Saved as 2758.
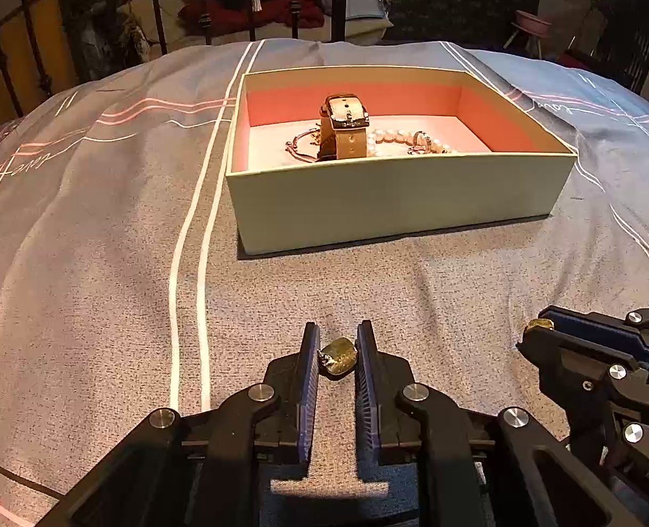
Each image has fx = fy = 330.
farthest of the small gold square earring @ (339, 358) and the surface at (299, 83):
The surface at (299, 83)
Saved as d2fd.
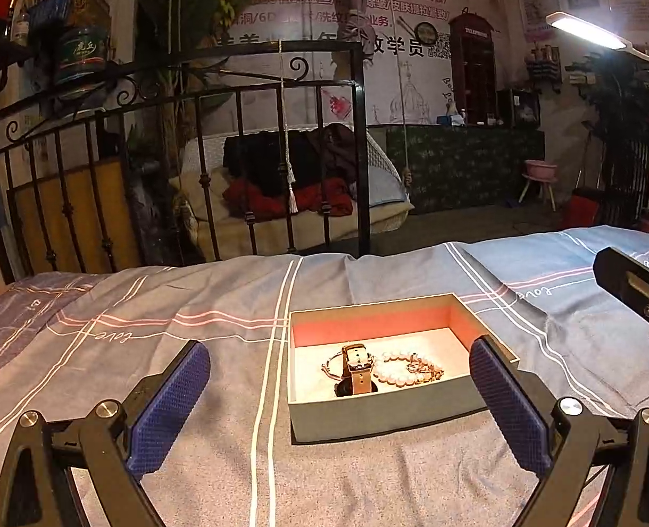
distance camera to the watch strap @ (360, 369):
263 mm
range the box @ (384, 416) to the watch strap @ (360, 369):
45 mm
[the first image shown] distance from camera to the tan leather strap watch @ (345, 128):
154 mm
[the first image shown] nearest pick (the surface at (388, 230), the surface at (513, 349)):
The surface at (513, 349)
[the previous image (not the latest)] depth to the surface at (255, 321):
137 mm
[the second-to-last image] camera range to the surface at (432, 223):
168 mm
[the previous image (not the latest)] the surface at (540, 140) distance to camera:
176 mm
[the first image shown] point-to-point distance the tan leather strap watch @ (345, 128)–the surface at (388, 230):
57 mm
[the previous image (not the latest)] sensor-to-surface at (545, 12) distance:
1834 mm
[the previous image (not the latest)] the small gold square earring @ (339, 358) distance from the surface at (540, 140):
193 mm
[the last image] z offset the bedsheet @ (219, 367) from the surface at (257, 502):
145 mm
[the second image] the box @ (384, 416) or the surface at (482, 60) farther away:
The surface at (482, 60)
